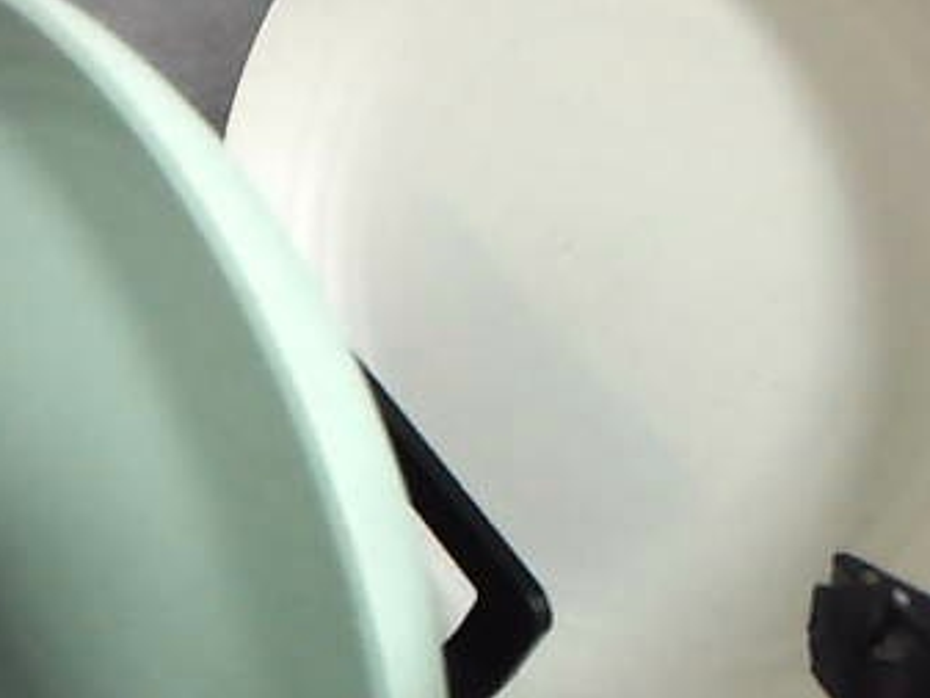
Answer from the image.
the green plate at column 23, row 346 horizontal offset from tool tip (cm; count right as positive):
-6.5
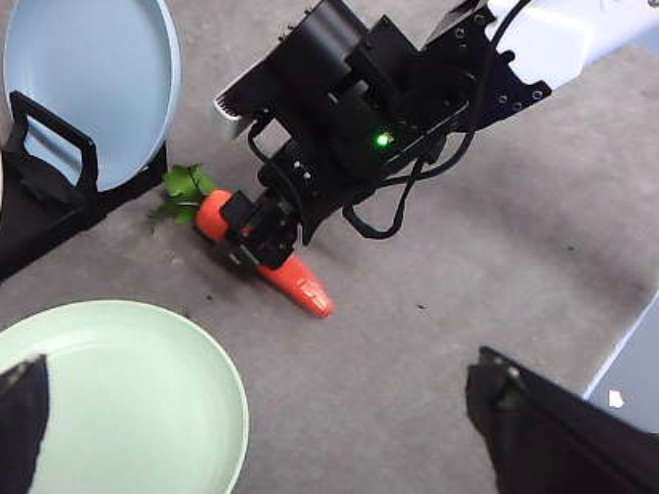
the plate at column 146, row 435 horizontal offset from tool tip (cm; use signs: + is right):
-7.6
